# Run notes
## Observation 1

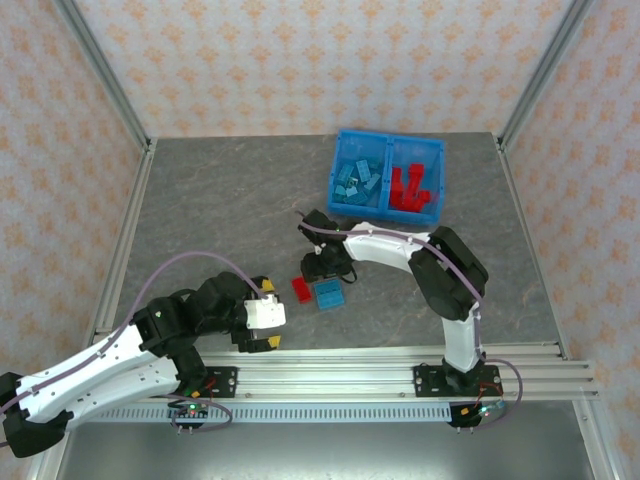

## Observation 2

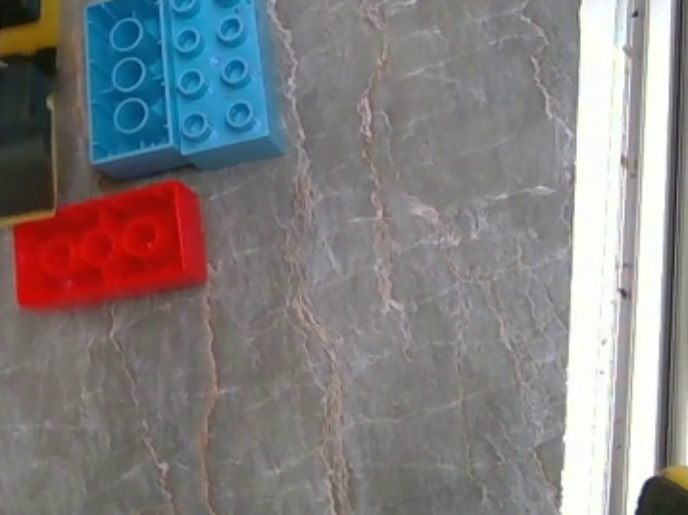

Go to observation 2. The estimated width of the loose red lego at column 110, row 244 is 3.4 cm.
